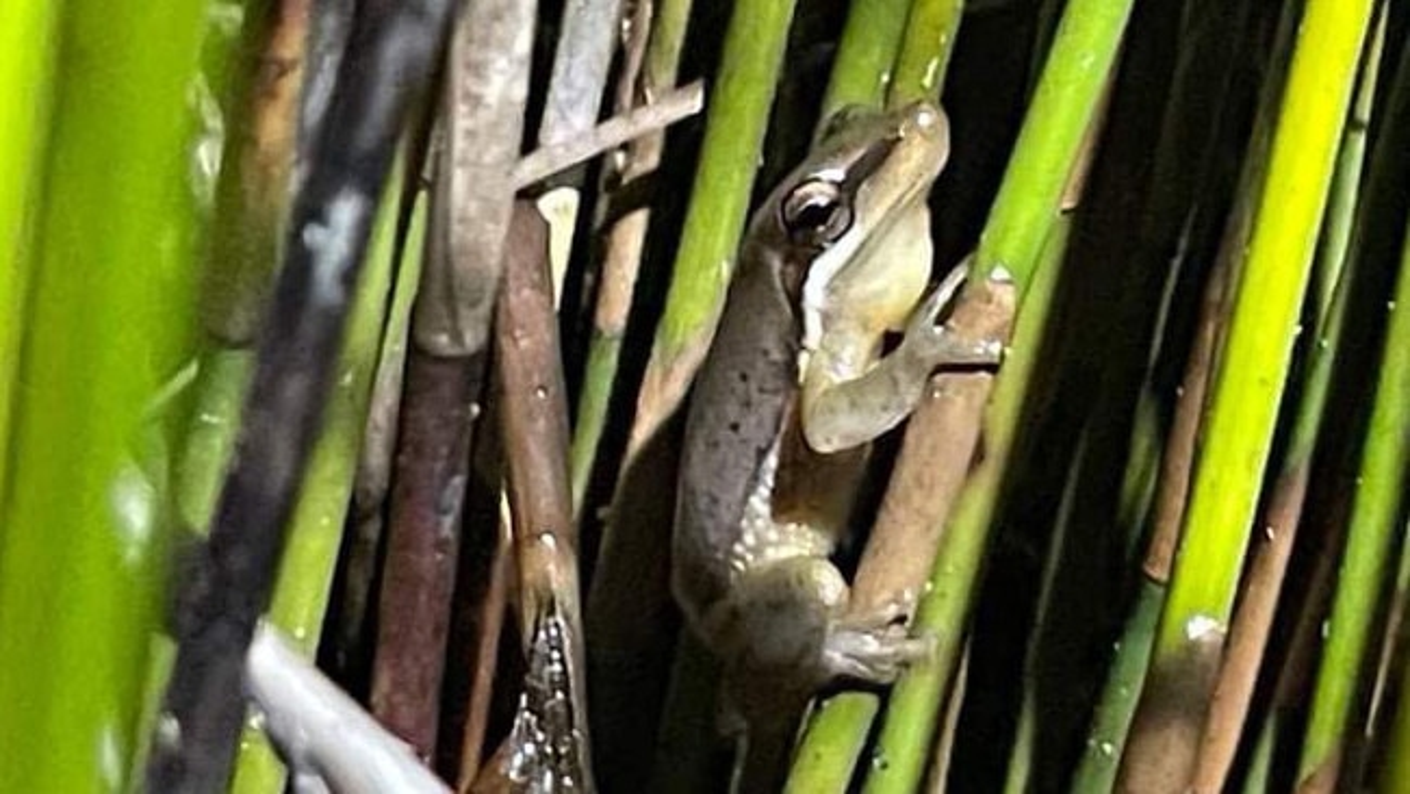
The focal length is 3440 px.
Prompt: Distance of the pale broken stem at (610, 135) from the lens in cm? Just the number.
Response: 20.5

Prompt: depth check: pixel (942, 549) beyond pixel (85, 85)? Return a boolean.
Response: True

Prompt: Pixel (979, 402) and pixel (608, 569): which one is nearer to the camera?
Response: pixel (979, 402)

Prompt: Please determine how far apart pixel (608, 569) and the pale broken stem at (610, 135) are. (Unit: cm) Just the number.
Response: 3.7

